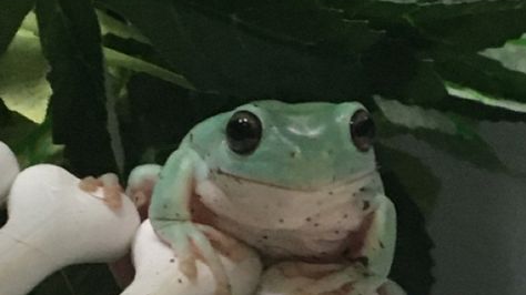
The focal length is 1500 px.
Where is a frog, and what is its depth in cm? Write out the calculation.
Location: (277, 197)
Edge pixels: (135, 169), (395, 222)
Span in pixels = √((395 − 135)² + (222 − 169)²) = 265 px
Actual span ≈ 5.4 cm
Distance from the camera = focal length × actual span ÷ span in pixels = 1500 × 5.4 ÷ 265 = 30.6 cm
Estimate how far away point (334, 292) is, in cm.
31.0
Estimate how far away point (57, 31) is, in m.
0.33
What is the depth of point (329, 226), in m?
0.31
